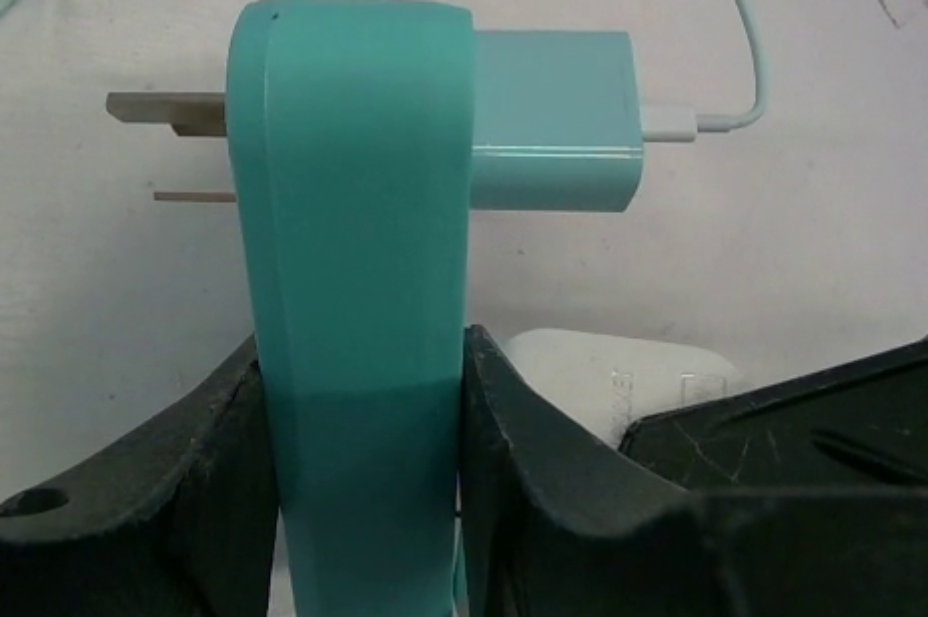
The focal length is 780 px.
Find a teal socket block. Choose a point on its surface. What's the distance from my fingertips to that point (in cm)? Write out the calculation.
Where the fingertips would meet: pixel (374, 346), depth ≈ 14.8 cm
Teal socket block: pixel (349, 91), depth ≈ 9.6 cm
Forward = object depth − fingertip depth = 9.6 − 14.8 = -5.2 cm
Right of the fingertips ≈ 0.0 cm
Down from the fingertips ≈ -4.0 cm
Total distance = √(forward² + right² + down²) = √((-5.2)² + 0.0² + (-4.0)²) = 6.6 cm
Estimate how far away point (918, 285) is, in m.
0.438
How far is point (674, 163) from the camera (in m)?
0.354
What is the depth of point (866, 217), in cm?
43.1
